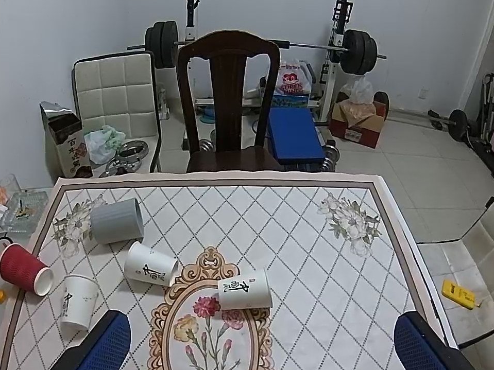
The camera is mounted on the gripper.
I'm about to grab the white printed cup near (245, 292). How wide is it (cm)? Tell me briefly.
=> The real-world width of the white printed cup near (245, 292) is close to 5.9cm.
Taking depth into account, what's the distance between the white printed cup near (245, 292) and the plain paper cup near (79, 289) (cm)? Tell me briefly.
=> Straight-line distance, the white printed cup near (245, 292) to the plain paper cup near (79, 289): 29.5cm.
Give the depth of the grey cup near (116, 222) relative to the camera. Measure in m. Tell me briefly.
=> The distance from the camera to the grey cup near (116, 222) is 0.584m.
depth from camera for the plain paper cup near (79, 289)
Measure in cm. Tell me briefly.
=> The camera is separated from the plain paper cup near (79, 289) by 48.4cm.
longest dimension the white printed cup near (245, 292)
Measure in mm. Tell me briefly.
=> The maximum extent of the white printed cup near (245, 292) is roughly 86mm.
